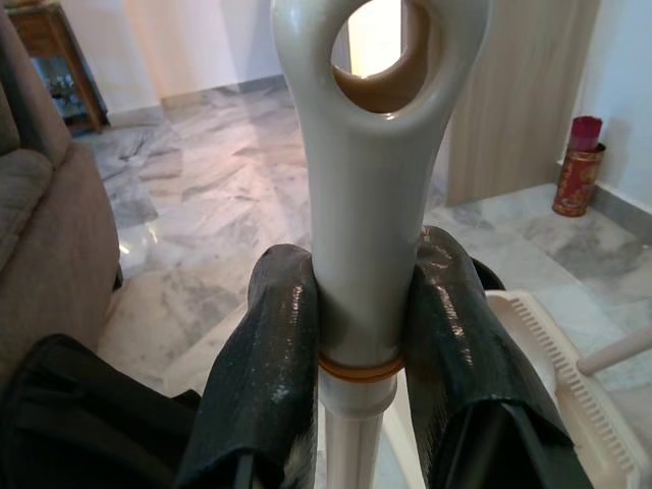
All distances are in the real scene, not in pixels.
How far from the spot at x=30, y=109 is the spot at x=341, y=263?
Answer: 113.3cm
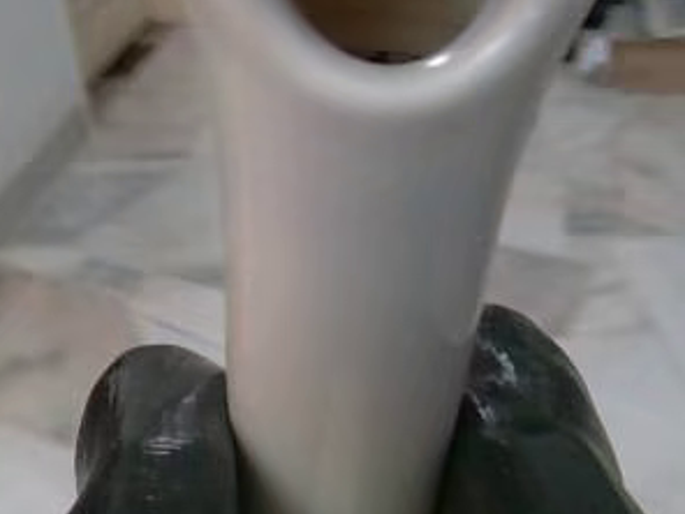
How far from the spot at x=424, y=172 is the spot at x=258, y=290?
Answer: 1.6cm
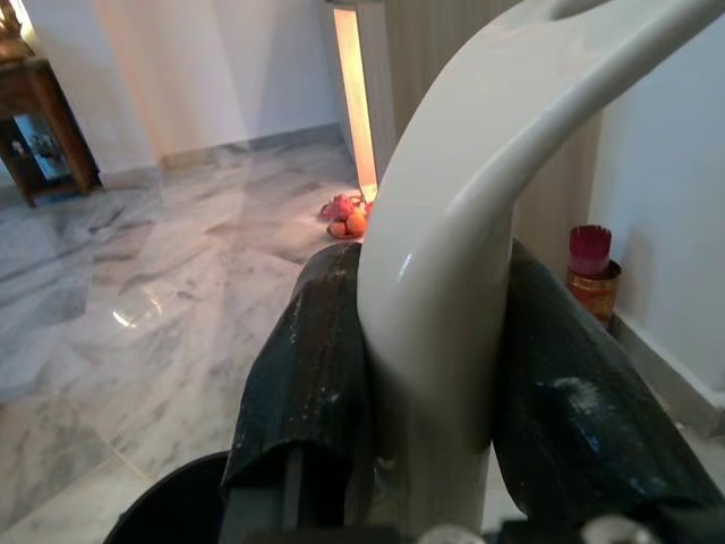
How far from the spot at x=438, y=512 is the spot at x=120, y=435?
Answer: 116.3cm
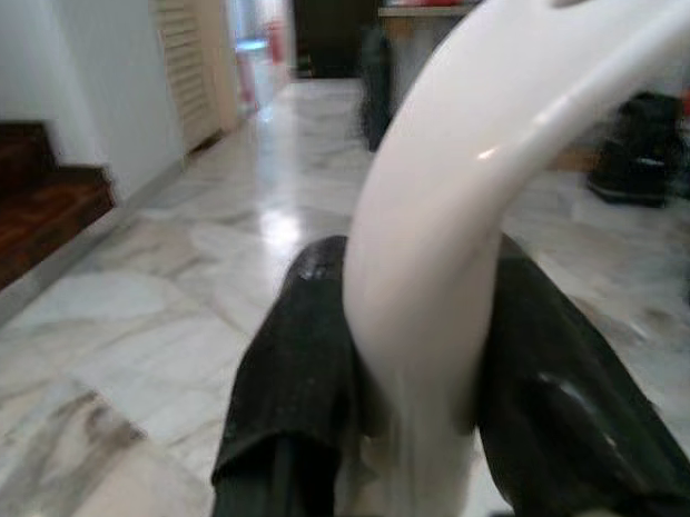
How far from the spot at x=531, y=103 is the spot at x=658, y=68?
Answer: 2.0cm
